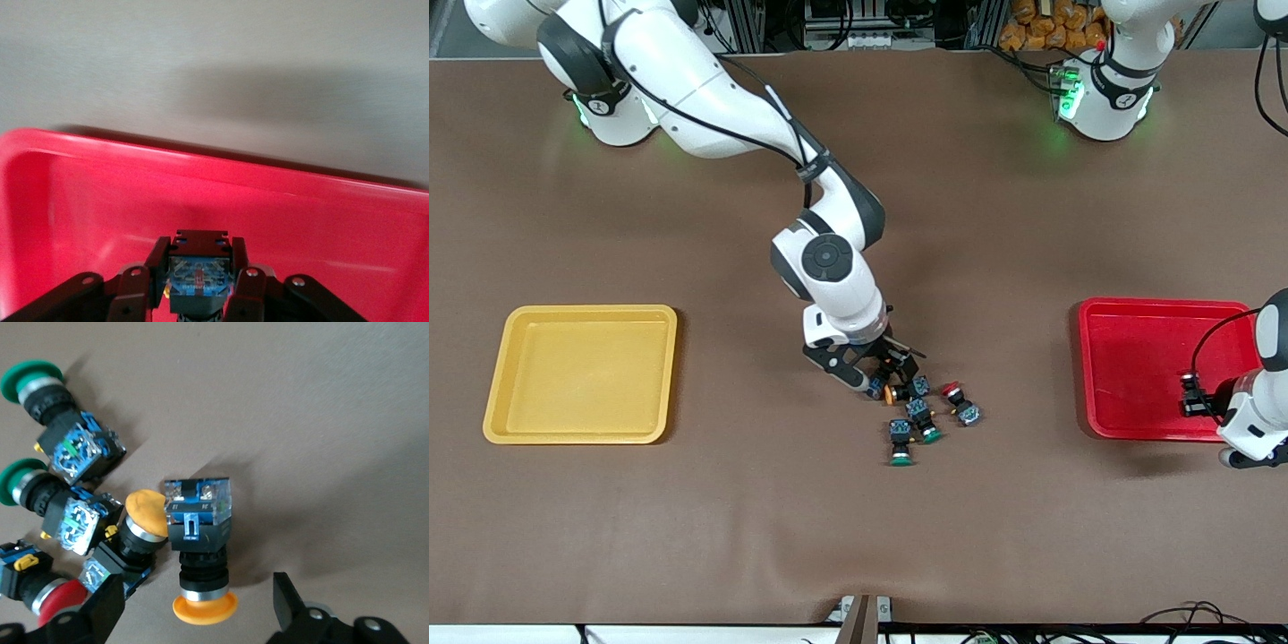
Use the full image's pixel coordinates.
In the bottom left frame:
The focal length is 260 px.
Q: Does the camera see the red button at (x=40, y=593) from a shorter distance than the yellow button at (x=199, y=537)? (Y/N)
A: N.
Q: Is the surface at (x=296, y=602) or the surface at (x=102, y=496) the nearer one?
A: surface at (x=296, y=602)
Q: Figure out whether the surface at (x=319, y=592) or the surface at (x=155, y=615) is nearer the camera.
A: surface at (x=319, y=592)
